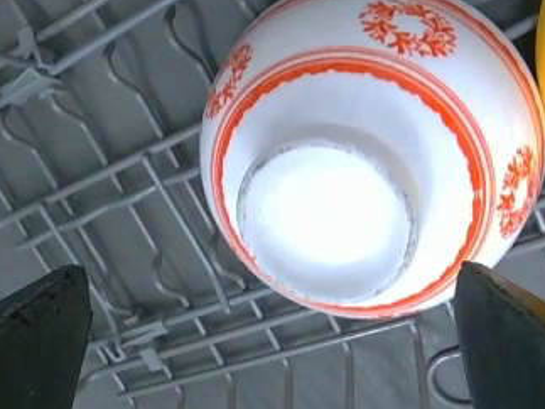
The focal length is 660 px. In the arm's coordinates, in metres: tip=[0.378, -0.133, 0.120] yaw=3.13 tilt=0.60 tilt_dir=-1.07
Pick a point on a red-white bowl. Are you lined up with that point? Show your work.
Red-white bowl: at (366, 169)
Where the gripper would land if it went straight down: (306, 231)
Error right in the picture ≈ 0.016 m
Error up in the picture ≈ 0.018 m
Picture right, in the arm's axes = (cos(yaw), sin(yaw)) = (cos(3.13), sin(3.13)) = (-1.000, 0.012)
Picture up, in the arm's axes = (-sin(yaw), cos(yaw)) = (-0.012, -1.000)
Move = error right * picture right + error up * picture up = 0.016 * (-1.000, 0.012) + 0.018 * (-0.012, -1.000) = (-0.016, -0.018) m
Goal = tip + move = (0.378, -0.133) + (-0.016, -0.018) = (0.362, -0.151) m
Length of the move = sqrt((-0.016)^2 + (-0.018)^2) = 0.024 m
Lined up (within 0.02 m)? 0.024 >= 0.02, so no
